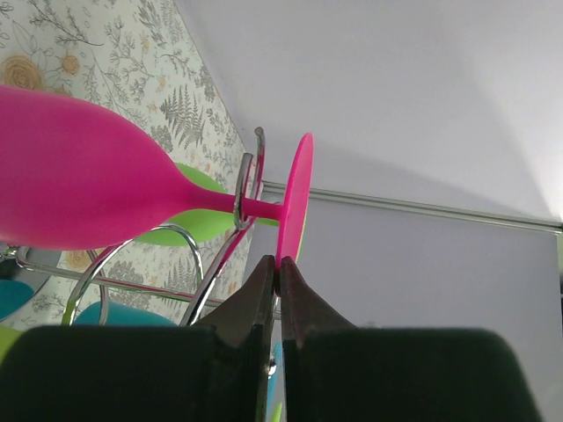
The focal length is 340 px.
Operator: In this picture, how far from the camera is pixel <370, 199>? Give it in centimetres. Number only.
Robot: 114.1
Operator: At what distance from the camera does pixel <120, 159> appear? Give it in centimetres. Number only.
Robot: 13.4
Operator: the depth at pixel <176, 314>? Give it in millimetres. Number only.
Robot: 647
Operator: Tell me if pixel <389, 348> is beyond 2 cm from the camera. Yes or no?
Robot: Yes
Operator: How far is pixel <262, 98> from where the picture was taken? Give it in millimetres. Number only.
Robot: 712
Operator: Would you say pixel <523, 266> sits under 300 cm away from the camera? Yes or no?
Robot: Yes
